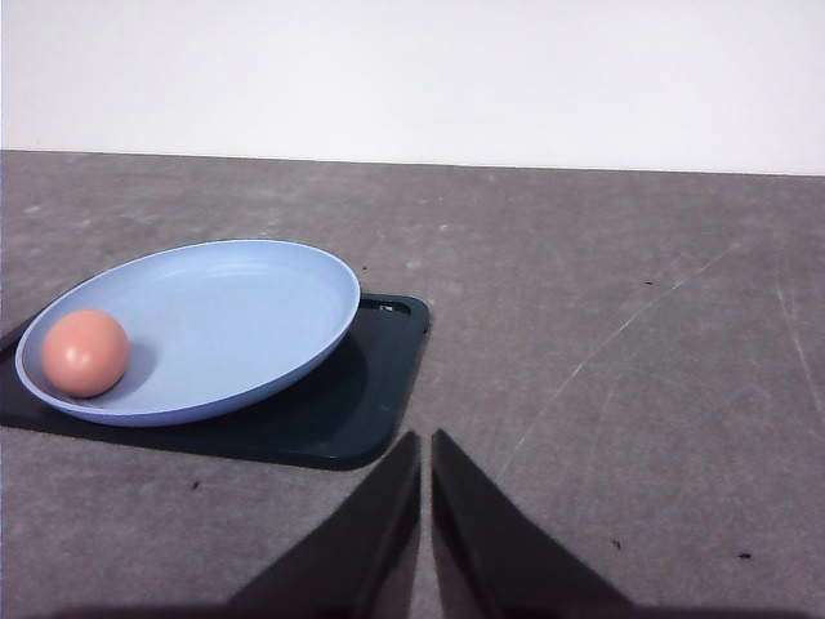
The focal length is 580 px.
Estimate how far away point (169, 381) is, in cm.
33.9
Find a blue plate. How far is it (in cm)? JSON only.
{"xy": [245, 316], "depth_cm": 39.4}
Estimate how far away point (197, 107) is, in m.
0.734
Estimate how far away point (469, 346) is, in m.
0.382
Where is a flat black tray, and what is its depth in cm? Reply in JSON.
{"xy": [375, 386], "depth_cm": 33.9}
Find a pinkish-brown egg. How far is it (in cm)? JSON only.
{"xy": [87, 352], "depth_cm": 31.2}
